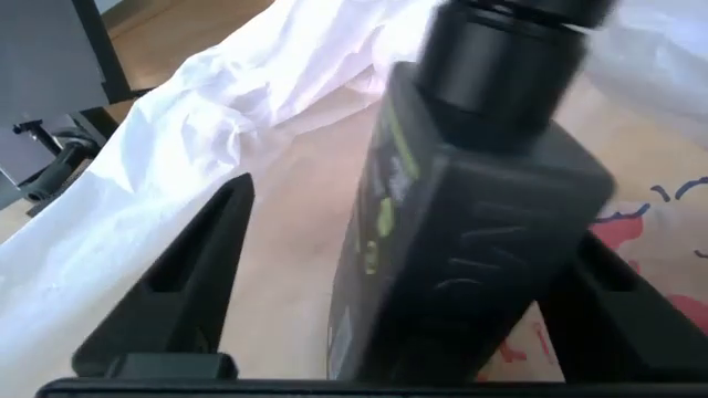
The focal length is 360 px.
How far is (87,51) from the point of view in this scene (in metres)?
0.240

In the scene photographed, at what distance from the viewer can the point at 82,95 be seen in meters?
0.270

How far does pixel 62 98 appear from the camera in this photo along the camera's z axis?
294 millimetres

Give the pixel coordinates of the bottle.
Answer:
(465, 243)

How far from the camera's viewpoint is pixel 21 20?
280mm
